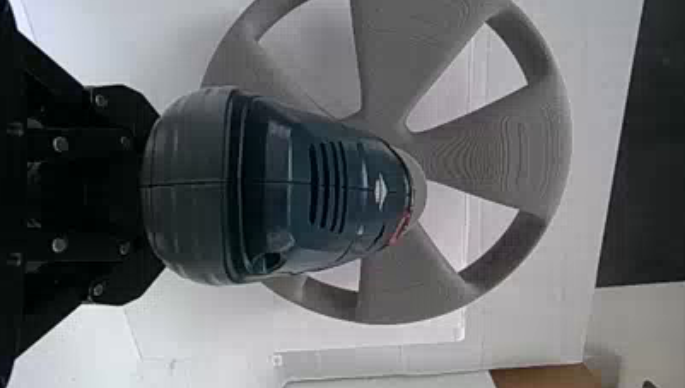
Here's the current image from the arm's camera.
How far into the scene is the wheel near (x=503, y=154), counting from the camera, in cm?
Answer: 26.4 centimeters.
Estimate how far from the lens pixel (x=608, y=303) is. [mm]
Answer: 1190 millimeters.
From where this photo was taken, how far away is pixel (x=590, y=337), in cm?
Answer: 123.9 centimeters.
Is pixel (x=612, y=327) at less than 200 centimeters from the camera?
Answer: Yes.
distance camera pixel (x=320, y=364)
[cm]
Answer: 113.7 centimeters.
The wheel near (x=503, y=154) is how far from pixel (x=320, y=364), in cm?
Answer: 105.2 centimeters.
